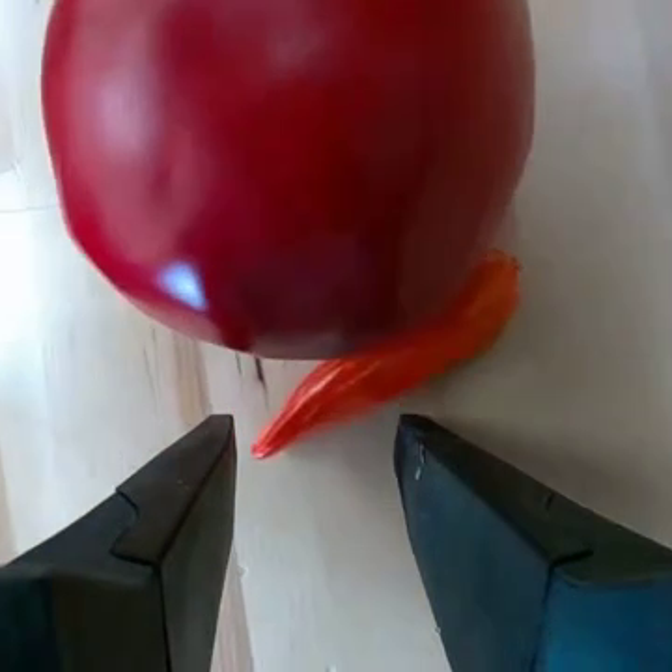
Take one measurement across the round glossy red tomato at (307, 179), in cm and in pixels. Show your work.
Real span ≈ 5.5 cm
Edges: (58, 179), (516, 179)
Span in pixels = 516 − 58 = 458 px
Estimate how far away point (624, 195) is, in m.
0.094
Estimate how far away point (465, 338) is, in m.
0.098
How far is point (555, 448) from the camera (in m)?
0.098
